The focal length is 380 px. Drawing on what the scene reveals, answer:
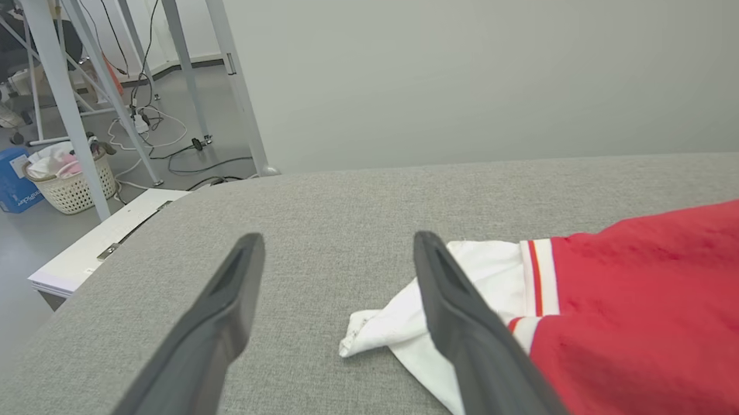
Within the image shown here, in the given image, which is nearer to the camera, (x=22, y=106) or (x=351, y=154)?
(x=351, y=154)

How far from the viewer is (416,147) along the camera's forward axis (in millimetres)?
653

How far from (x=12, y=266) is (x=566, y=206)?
137.3 cm

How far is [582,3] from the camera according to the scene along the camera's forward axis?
509 millimetres

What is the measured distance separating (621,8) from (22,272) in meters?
1.429

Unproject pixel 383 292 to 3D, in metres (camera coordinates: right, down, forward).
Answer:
(0.009, 0.057, 0.254)

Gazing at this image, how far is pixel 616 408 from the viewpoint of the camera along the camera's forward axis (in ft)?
0.519

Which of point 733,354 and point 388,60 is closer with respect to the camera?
point 733,354

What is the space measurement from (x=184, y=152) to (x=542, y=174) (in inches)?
58.94

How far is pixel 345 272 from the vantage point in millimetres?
273

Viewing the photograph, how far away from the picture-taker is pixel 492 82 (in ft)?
1.896

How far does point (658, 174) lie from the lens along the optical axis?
1.156 ft

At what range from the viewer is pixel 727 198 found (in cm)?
30.6

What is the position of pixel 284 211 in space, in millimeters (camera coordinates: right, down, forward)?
(-81, 4, 358)

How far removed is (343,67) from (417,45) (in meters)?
0.113

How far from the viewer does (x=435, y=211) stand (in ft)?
1.073

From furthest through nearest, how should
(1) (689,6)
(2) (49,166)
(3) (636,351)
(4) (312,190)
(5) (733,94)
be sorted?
(2) (49,166) → (5) (733,94) → (1) (689,6) → (4) (312,190) → (3) (636,351)

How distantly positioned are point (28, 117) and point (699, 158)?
2.717m

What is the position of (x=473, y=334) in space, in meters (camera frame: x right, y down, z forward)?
(0.020, 0.024, 0.074)

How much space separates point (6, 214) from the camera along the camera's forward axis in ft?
4.103

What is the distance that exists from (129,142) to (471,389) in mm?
1990

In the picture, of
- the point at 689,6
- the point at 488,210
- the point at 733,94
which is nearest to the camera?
the point at 488,210
